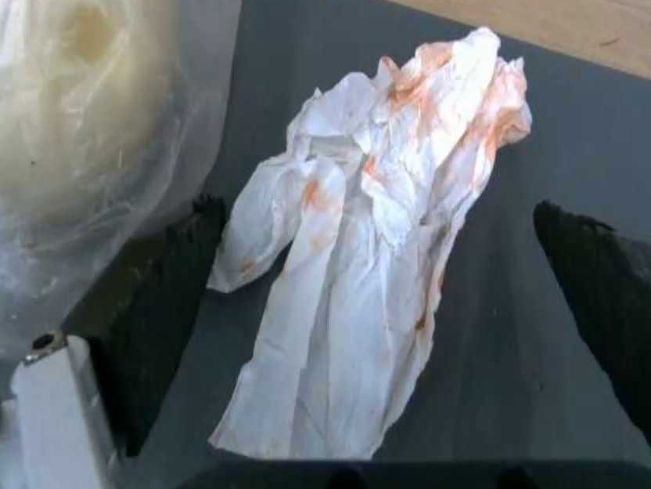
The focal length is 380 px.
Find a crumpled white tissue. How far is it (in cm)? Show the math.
Location: (373, 242)
Edge pixels: (242, 189), (442, 278)
Span in pixels = √((442 − 242)² + (278 − 189)²) = 219 px
Physical span ≈ 6.3 cm
Distance = focal length × physical span / span in pixels = 380 × 6.3 / 219 = 10.9 cm
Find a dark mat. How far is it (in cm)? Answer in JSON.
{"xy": [601, 156], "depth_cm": 16.1}
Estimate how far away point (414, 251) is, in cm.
11.3
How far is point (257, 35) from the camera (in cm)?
15.2
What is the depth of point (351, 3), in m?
0.169
